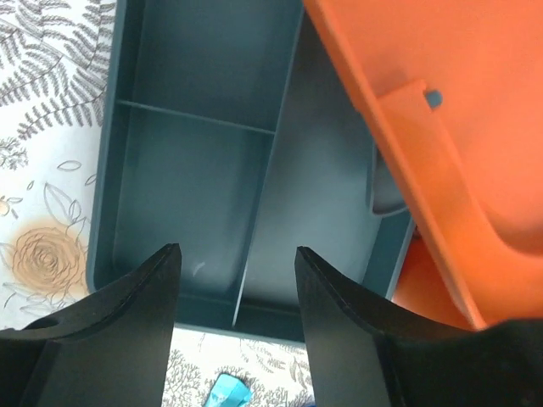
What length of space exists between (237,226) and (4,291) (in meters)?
0.142

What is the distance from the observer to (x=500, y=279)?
107 mm

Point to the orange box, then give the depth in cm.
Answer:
(494,153), 11.3 cm

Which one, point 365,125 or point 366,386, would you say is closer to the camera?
point 366,386

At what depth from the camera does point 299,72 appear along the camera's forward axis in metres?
0.189

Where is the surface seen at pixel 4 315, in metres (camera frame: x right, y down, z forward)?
(-0.158, 0.066, 0.202)

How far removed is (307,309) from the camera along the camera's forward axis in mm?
120

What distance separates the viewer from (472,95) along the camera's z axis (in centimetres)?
11.1

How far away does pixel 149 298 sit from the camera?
9.6cm

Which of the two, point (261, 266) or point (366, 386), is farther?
point (261, 266)

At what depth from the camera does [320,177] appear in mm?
203

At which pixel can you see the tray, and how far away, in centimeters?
(189,162), 19.3 centimeters

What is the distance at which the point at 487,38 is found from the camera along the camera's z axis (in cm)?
11.0

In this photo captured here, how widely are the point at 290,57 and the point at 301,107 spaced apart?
2.6 centimetres

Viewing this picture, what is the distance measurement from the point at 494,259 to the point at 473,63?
57 millimetres

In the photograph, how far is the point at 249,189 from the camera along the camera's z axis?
20.0cm

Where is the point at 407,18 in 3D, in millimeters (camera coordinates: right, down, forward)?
(38, -52, 105)

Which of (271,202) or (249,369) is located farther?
(249,369)

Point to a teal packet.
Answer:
[231,393]

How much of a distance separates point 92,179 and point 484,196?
7.02 inches
